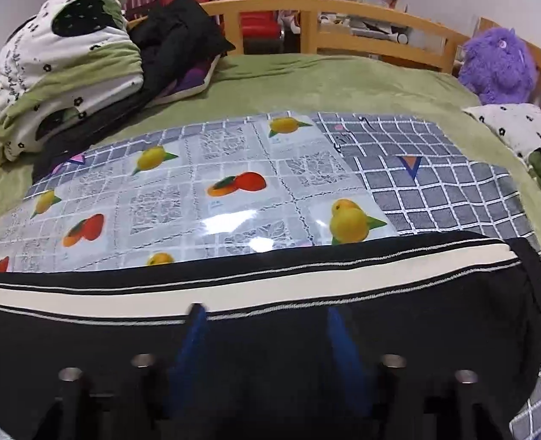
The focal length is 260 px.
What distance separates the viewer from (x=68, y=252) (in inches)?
11.99

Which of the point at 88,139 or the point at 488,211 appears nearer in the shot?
the point at 488,211

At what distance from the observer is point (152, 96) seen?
0.56 metres

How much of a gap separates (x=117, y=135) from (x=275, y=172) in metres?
0.42

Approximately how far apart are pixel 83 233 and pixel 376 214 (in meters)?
0.42

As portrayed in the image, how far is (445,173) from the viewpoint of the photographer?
0.37 metres

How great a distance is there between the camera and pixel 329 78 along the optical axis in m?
0.69

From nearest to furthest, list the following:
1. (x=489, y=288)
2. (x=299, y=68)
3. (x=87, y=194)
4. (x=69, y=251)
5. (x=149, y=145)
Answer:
(x=489, y=288) → (x=69, y=251) → (x=87, y=194) → (x=149, y=145) → (x=299, y=68)

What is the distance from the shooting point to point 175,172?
15.64 inches

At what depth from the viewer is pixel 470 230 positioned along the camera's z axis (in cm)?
30.8

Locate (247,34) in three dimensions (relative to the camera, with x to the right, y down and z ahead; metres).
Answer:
(-0.136, -1.165, 1.352)

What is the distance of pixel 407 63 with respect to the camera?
0.87m

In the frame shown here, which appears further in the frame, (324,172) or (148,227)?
(324,172)

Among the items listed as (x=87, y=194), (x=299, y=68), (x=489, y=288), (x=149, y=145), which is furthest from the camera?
(x=299, y=68)

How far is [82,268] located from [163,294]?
0.15 metres

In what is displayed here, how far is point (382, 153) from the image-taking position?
16.65 inches

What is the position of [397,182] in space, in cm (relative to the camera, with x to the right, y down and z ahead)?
(19.2, -6.0, 36.8)

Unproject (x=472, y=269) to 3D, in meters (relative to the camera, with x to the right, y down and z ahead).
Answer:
(0.230, 0.050, 0.232)

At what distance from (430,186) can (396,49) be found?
0.85 metres

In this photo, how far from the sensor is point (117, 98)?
0.51 meters

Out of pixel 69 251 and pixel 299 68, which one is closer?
pixel 69 251

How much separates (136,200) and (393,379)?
39.2 centimetres

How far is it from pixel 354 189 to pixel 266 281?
7.56 inches
